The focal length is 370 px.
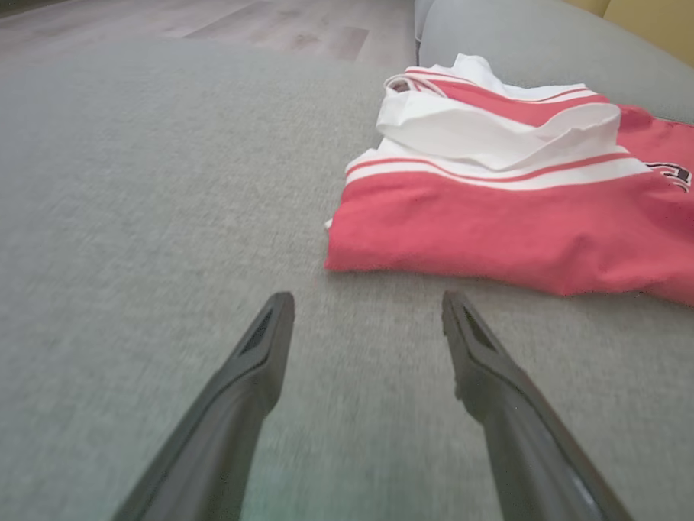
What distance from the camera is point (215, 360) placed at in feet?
0.411

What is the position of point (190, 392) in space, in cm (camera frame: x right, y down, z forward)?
(-4.9, 4.2, 11.8)

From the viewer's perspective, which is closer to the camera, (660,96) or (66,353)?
(66,353)

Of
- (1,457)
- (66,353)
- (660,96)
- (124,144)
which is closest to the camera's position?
(1,457)

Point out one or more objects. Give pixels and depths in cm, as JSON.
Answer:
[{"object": "jersey", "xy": [565, 227], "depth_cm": 15.5}]

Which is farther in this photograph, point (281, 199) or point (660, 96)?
point (660, 96)

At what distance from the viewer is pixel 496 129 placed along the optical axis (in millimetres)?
199

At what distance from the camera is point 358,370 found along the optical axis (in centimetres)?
12.5

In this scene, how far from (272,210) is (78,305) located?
83 mm

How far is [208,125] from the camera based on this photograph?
227mm

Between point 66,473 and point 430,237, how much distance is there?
0.140 m

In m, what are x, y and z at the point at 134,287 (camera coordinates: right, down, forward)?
(-0.079, 0.010, 0.142)

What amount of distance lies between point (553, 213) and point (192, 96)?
0.763 feet

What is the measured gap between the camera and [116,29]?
155.5 centimetres

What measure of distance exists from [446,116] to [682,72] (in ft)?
2.450

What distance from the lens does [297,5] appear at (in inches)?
90.56

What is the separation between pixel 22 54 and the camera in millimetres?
1251

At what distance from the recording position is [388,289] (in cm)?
14.8
